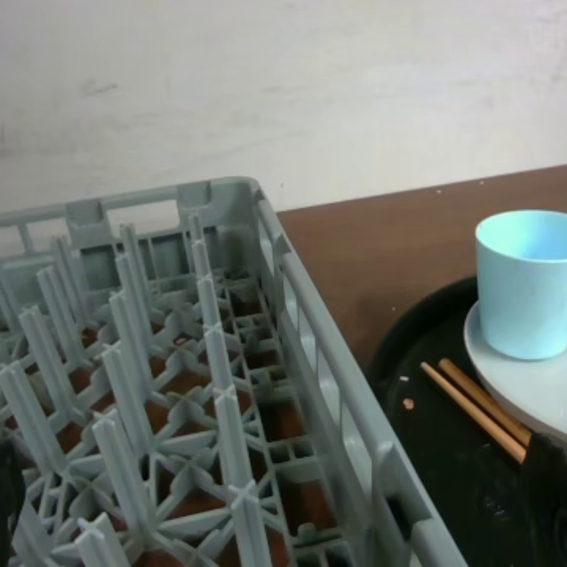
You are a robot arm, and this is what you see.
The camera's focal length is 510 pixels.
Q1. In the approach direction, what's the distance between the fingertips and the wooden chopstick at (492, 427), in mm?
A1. The forward distance from the fingertips along the gripper's pointing direction to the wooden chopstick at (492, 427) is 163 millimetres.

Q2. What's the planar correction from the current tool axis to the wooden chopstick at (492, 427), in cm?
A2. Aligning the claw with the wooden chopstick at (492, 427) in gripper coordinates takes 12.9 centimetres to the right and 13.7 centimetres down.

